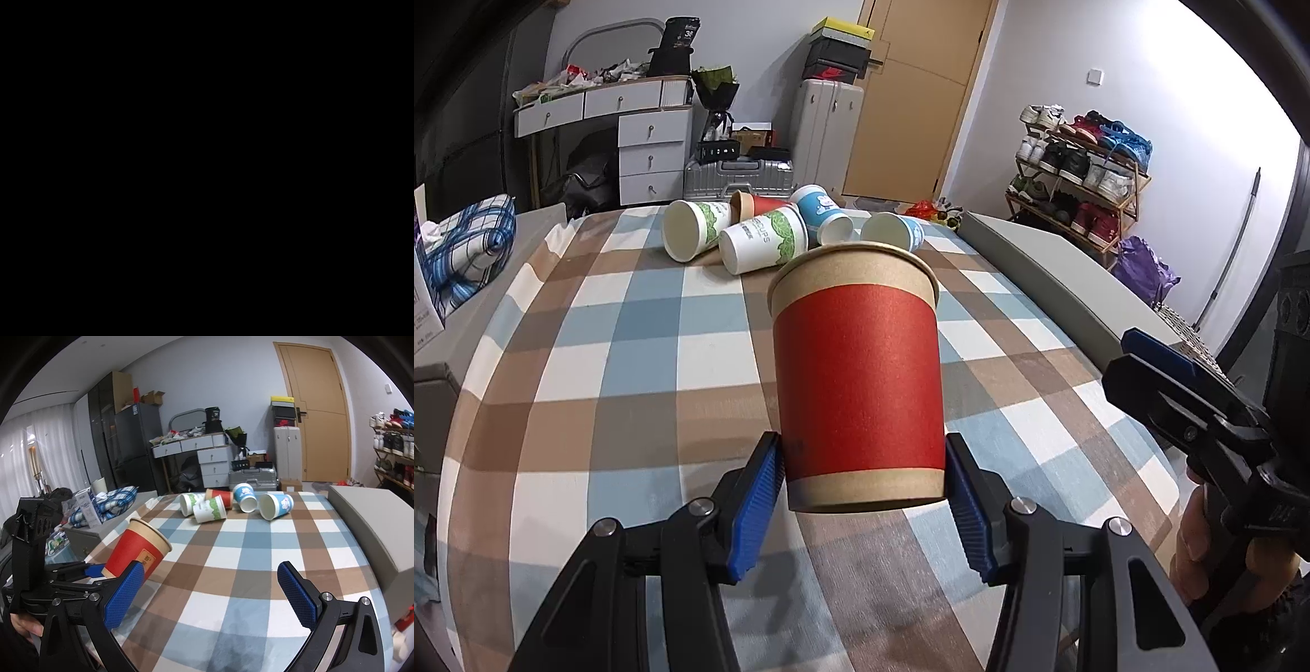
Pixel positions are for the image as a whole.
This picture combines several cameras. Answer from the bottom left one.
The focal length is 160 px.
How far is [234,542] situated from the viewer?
0.352 m

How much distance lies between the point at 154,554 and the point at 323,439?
2.310 metres

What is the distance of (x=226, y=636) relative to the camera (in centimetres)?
16.4

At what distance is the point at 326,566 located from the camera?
0.749 feet

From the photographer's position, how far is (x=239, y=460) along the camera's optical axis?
59.69 inches

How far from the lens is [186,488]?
80.17 inches

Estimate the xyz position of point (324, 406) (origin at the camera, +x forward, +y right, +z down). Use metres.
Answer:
(1.307, 1.476, -1.420)

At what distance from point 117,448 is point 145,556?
2539mm

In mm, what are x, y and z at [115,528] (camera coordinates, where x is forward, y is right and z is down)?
(449, -311, 43)

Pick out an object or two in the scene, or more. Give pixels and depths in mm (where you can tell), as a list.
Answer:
- folded checked cloth [109,504]: 453 mm
- grey box [375,527]

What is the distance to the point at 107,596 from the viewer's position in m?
0.063

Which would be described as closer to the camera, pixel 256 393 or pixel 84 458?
pixel 256 393

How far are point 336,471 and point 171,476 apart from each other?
2383 millimetres

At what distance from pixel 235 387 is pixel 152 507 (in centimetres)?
196.0

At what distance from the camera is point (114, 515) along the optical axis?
478 mm

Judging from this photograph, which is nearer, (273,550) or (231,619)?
(231,619)

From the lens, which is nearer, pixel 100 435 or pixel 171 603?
pixel 171 603

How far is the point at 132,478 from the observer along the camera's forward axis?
208.1 centimetres
